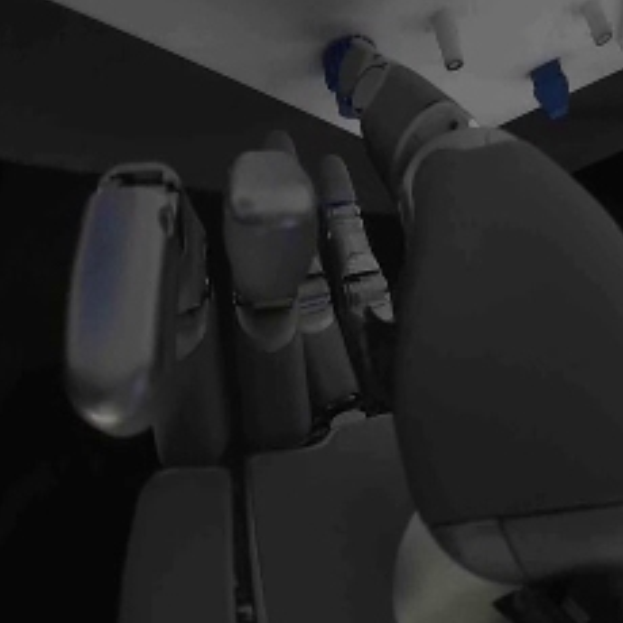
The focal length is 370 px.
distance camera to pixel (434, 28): 11 centimetres
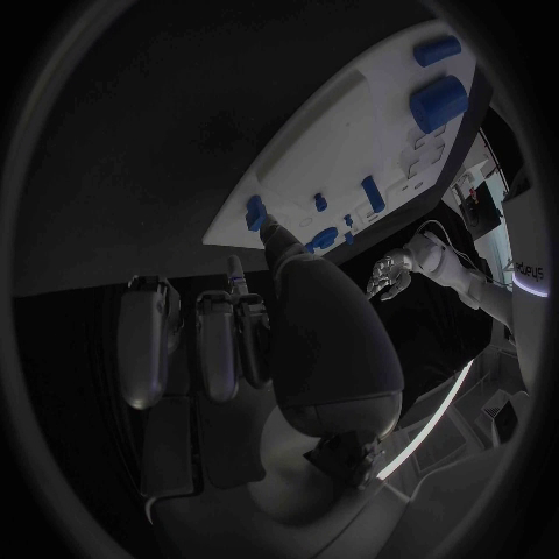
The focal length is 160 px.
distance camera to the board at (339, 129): 10 centimetres
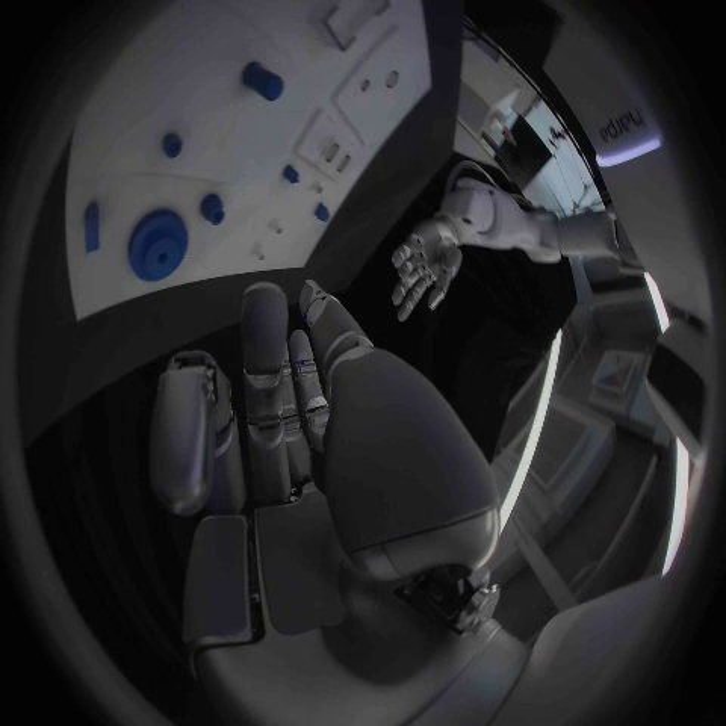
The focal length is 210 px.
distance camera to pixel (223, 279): 23 centimetres
